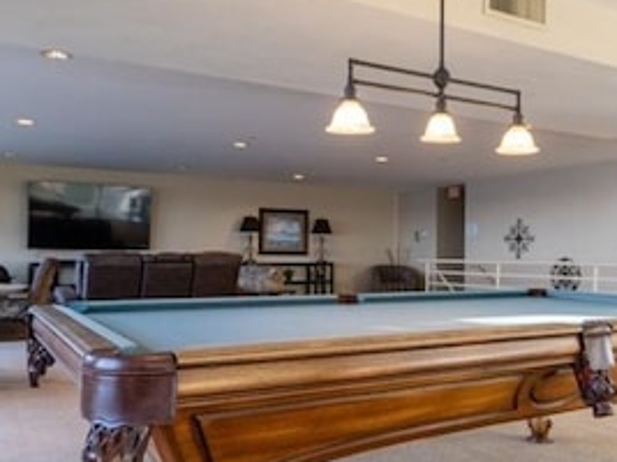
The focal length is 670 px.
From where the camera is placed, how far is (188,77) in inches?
203

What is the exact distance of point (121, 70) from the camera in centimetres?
503

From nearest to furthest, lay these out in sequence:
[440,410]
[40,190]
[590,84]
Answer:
[440,410] → [590,84] → [40,190]

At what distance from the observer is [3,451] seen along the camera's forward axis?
11.5 ft

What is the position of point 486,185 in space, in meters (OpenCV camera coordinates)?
(3.02, -0.75, 11.11)

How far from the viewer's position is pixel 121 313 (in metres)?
2.84

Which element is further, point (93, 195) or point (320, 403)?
point (93, 195)

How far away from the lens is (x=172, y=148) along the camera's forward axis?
870 centimetres

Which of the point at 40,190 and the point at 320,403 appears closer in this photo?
the point at 320,403

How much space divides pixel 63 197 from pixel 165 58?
7.18 m

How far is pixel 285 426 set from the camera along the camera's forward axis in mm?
1704

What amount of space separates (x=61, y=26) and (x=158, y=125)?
12.4 feet

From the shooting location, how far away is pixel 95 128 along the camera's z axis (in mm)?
7300

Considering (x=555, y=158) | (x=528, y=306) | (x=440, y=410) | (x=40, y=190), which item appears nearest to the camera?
(x=440, y=410)

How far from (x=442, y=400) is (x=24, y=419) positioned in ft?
10.2

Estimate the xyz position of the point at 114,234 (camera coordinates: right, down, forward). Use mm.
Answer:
(-2989, 59, 10683)

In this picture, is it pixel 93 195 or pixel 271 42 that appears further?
pixel 93 195

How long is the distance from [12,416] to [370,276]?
8981 millimetres

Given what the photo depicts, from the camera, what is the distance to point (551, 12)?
345cm

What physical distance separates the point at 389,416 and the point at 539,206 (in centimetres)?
888

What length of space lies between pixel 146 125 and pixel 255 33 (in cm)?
406

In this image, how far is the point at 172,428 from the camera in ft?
5.11

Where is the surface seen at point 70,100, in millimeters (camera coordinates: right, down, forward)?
(-2048, -1133, 5996)
